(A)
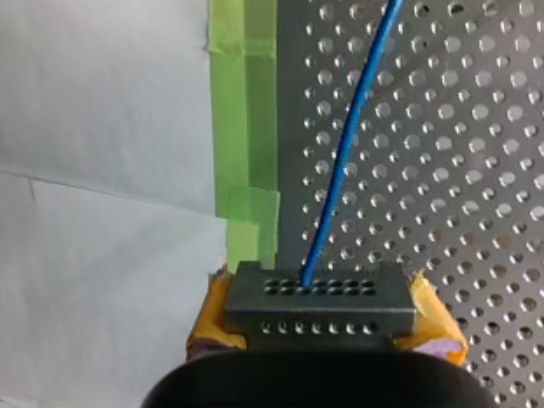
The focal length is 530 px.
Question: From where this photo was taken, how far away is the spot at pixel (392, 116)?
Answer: Estimated at 33.7 cm.

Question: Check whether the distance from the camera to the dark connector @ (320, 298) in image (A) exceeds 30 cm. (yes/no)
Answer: no

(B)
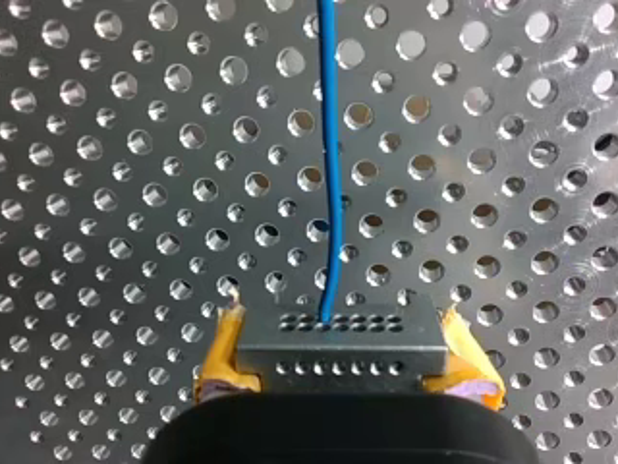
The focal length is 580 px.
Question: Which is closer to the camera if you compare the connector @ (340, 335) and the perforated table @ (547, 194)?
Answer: The nearer one is the connector.

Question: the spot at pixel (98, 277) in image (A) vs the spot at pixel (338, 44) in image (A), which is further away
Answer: The spot at pixel (98, 277) in image (A) is farther.

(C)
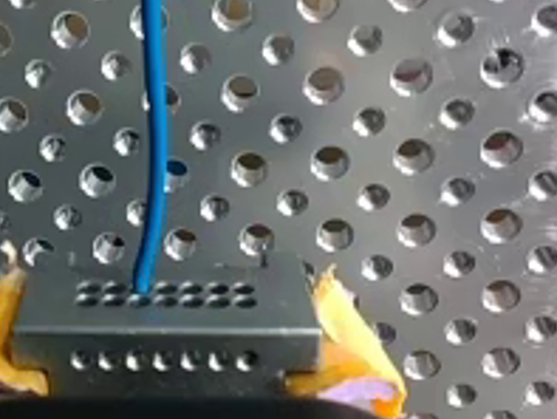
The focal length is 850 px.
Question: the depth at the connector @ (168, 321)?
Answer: 11.0 cm from the camera.

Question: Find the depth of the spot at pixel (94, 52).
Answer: That's 20.5 cm.

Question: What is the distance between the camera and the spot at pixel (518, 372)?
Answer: Somewhere near 24.1 cm.

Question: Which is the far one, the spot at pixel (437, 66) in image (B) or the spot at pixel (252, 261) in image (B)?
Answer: The spot at pixel (252, 261) in image (B) is farther.

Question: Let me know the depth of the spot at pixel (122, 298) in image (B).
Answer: It's roughly 24.3 cm from the lens.

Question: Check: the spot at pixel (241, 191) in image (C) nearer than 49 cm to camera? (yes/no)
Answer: yes

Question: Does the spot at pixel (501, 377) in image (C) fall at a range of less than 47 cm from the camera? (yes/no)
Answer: yes

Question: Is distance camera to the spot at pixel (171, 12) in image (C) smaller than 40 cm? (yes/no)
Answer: yes

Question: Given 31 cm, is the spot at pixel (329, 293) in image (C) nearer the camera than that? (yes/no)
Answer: yes

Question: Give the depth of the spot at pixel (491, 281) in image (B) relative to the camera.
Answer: Close to 21.3 cm.

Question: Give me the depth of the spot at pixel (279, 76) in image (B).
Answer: The depth is 19.9 cm.

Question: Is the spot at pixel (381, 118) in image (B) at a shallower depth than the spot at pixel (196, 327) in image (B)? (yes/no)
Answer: yes

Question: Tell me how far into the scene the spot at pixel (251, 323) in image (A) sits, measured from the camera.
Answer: 10.9 cm or so.

